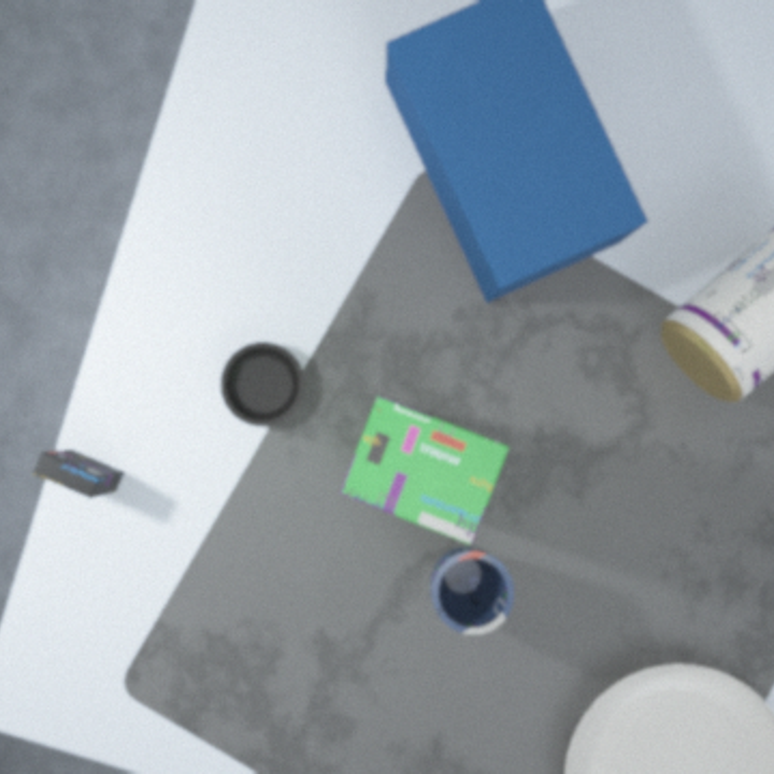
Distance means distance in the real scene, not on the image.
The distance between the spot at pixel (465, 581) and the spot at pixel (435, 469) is 19 cm.
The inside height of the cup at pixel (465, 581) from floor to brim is 7 cm.
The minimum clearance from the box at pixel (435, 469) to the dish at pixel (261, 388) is 5 cm.
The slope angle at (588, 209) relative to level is 0 deg.
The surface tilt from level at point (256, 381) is 0 deg.
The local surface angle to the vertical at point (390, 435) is 90 deg.
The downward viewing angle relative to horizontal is 88 deg.
